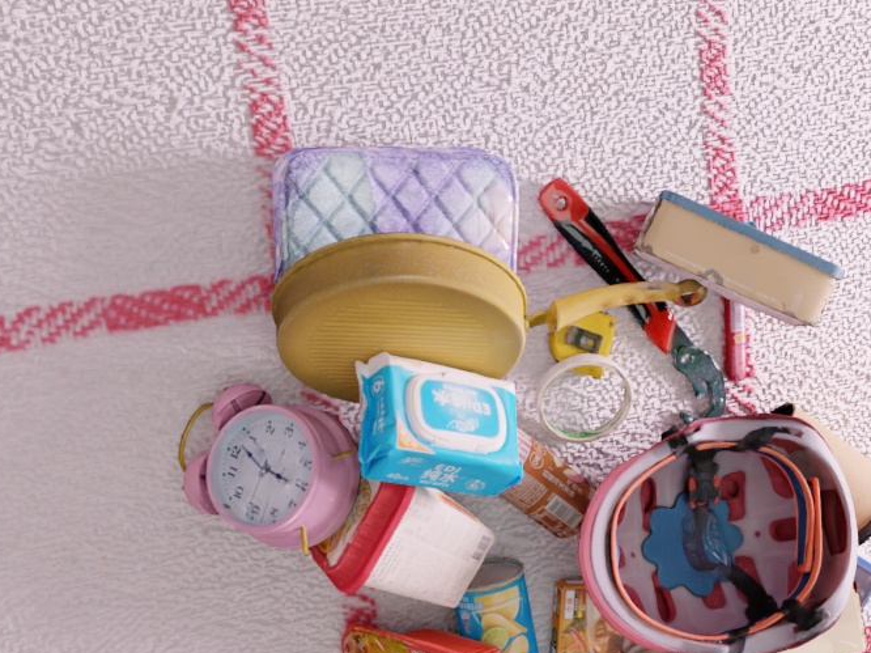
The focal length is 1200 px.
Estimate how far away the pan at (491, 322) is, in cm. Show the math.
Endpoints: (278, 355), (702, 286)
Actual span: about 34.2 cm
Span in pixels = sqrt((702 - 278)^2 + (355 - 286)^2) = 430 px
Distance from the camera = focal length * actual span / span in pixels = 1200 * 34.2 / 430 = 95.4 cm
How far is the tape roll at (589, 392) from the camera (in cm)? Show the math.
Endpoints: (535, 398), (632, 398)
Actual span: about 8.5 cm
Span in pixels = 632 - 535 = 97 px
Distance from the camera = focal length * actual span / span in pixels = 1200 * 8.5 / 97 = 105.2 cm
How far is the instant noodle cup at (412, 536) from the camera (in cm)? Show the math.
Endpoints: (308, 547), (477, 571)
Actual span: about 14.4 cm
Span in pixels = sqrt((477 - 308)^2 + (571 - 547)^2) = 171 px
Distance from the camera = focal length * actual span / span in pixels = 1200 * 14.4 / 171 = 101.1 cm
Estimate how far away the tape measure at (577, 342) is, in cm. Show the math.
Endpoints: (548, 344), (612, 344)
Actual span: about 5.6 cm
Span in pixels = 612 - 548 = 64 px
Distance from the camera = focal length * actual span / span in pixels = 1200 * 5.6 / 64 = 105.0 cm
